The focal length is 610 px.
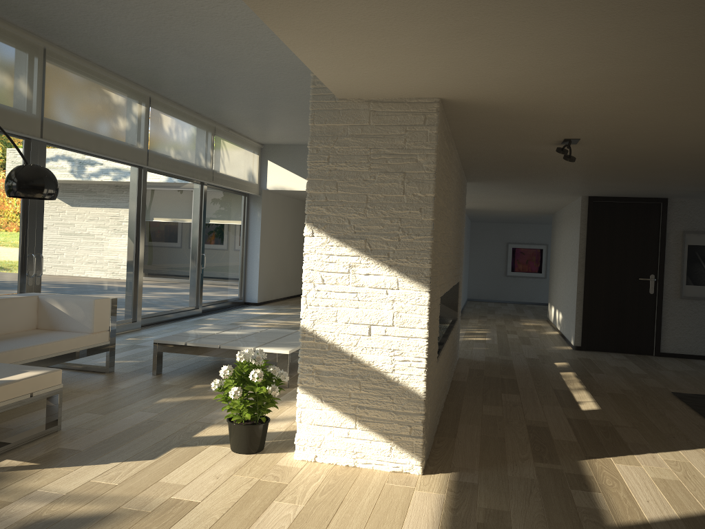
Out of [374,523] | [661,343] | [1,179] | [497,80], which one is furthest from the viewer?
[661,343]

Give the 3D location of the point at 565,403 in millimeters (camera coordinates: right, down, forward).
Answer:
(1705, 1173, 4885)

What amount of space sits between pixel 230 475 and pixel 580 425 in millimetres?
2508

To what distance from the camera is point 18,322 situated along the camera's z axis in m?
4.89

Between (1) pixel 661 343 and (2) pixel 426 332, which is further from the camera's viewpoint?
(1) pixel 661 343

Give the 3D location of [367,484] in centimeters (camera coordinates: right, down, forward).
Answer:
(7, 112, 301)

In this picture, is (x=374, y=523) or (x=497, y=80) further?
(x=497, y=80)

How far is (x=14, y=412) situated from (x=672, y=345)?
7.06 metres

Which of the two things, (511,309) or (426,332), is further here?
(511,309)

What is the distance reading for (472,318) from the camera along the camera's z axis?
11.0 m

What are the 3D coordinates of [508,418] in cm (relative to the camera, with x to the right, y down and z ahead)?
(111, 115, 435)

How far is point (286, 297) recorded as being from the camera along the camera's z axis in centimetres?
1314

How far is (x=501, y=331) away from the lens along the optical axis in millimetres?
9300

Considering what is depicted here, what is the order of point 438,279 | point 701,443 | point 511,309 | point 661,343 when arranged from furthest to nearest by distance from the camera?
point 511,309
point 661,343
point 701,443
point 438,279

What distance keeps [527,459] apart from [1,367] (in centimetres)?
311

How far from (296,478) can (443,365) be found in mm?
1638

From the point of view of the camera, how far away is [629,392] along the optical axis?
212 inches

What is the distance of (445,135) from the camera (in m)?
3.59

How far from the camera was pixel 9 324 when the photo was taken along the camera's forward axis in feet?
15.7

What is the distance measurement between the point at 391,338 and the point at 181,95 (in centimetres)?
589

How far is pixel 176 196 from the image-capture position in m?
8.85

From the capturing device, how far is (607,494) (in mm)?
3017

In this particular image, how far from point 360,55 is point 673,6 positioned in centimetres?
115
